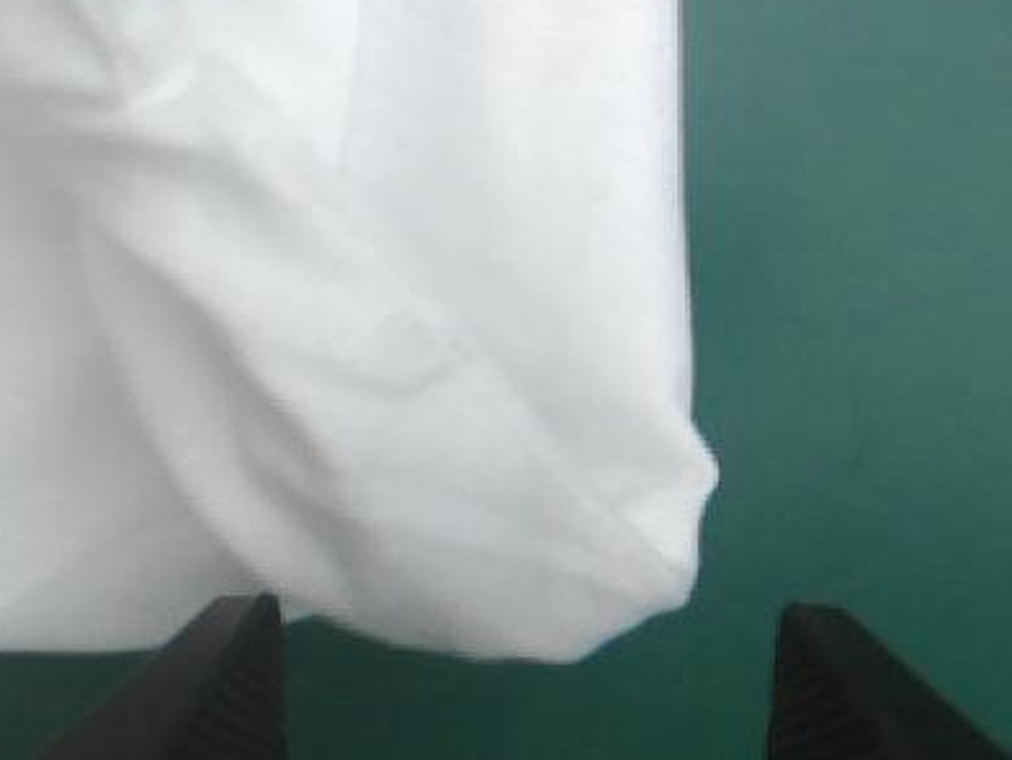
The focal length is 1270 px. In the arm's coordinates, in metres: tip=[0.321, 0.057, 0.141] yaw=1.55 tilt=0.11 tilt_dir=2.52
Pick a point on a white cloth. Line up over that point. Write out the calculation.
White cloth: pixel (189, 204)
Spot straight below the gripper: (502, 502)
Gap right in the picture ≈ -0.040 m
Gap up in the picture ≈ 0.038 m
Picture right, in the arm's axes = (cos(yaw), sin(yaw)) = (cos(1.55), sin(1.55)) = (0.021, 1.000)
Picture up, in the arm's axes = (-sin(yaw), cos(yaw)) = (-1.000, 0.021)
Move = gap right × picture right + gap up × picture up = -0.040 × (0.021, 1.000) + 0.038 × (-1.000, 0.021) = (-0.039, -0.039) m
Goal = tip + move = (0.321, 0.057) + (-0.039, -0.039) = (0.282, 0.018) m
Distance to move = √((-0.039)² + (-0.039)²) = 0.055 m
Lined up to begin with (within 0.02 m)? 0.055 ≥ 0.02, so no
